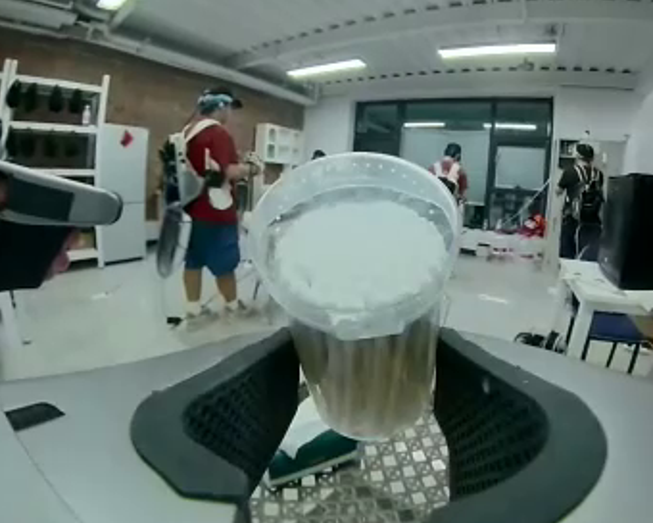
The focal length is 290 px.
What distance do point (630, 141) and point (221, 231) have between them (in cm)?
457.5

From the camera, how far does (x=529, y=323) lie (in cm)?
206.6

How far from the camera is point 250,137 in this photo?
4.449 metres

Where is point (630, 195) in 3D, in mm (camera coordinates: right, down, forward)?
(1179, -187, 757)

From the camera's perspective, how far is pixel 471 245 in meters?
3.955

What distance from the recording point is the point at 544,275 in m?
3.012

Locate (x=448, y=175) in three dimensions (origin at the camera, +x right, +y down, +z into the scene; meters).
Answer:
(1.290, -0.872, 2.793)

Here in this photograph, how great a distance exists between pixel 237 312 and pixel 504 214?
3.876 metres

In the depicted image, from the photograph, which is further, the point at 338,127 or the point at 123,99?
the point at 338,127

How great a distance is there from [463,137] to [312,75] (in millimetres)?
2856

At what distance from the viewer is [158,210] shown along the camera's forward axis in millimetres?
3745

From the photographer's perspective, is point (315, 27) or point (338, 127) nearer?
point (315, 27)

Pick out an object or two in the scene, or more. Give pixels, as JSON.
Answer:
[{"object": "cotton swab container", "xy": [358, 277]}]

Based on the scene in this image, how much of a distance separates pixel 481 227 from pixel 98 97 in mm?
5307

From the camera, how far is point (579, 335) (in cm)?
94.4

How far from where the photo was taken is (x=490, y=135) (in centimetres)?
371.3

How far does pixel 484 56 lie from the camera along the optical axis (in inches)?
110.73

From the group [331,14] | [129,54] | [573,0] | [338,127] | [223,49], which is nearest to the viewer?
[573,0]
